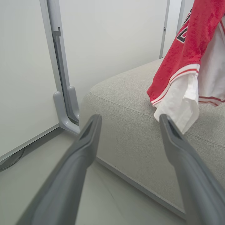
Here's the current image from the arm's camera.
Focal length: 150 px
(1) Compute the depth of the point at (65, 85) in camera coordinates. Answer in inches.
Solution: Around 30.1 in
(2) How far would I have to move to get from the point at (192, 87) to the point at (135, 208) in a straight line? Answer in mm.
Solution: Around 461 mm
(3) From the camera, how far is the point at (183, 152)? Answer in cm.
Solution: Around 6.7 cm
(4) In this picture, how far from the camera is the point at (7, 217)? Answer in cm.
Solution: Around 51.8 cm
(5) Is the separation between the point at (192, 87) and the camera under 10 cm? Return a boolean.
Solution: False
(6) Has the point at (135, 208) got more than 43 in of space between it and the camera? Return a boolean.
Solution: False
